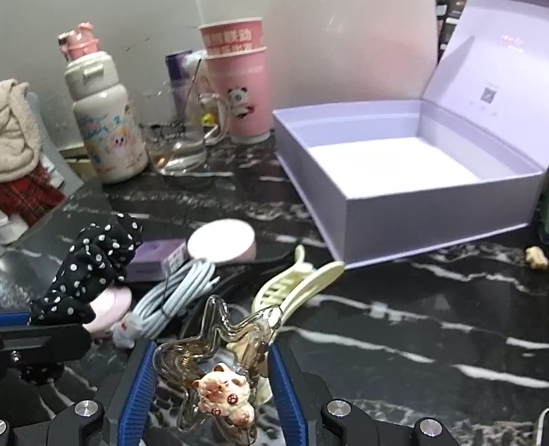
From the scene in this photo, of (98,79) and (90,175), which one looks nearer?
(98,79)

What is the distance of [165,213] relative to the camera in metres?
0.313

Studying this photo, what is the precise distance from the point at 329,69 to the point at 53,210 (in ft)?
1.413

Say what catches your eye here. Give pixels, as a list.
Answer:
- clear star-shaped clip (214, 374)

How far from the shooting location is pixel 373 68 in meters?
0.391

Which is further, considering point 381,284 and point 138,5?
point 138,5

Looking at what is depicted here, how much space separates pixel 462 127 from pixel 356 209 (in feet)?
0.808

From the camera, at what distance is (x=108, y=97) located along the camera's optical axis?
0.336 meters

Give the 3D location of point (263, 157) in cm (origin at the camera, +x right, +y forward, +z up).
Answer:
(-1.2, 40.3, 8.4)

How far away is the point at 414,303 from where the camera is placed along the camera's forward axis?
19.6 cm

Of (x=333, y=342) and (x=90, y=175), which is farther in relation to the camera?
(x=90, y=175)

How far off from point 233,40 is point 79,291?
352 millimetres

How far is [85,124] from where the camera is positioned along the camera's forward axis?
339mm

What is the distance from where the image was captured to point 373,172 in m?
0.338

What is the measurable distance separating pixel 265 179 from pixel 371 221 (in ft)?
0.552

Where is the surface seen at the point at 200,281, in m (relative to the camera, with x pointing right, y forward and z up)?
(-0.041, 0.174, -0.033)

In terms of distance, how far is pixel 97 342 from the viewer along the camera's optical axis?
0.183m

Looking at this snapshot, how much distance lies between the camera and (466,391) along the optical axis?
0.138 metres
